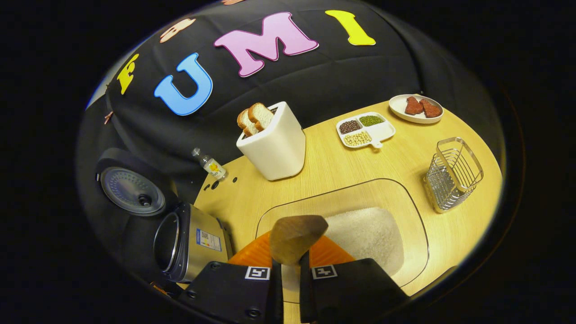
Which has more distance from the camera: point <311, 173> or point <300, 230>?
=> As for point <300, 230> and point <311, 173>, the farther away is point <311, 173>.
what is distance between point <355, 108> and point <227, 223>
=> The vector from point <355, 108> to point <227, 223> has a length of 75.6cm.
Find the depth of point <279, 174>.
=> Point <279, 174> appears at a camera distance of 39.6cm.
How far does point <227, 223> lie from the point of view of this shot?
=> Measured from the camera, point <227, 223> is 39.4cm away.
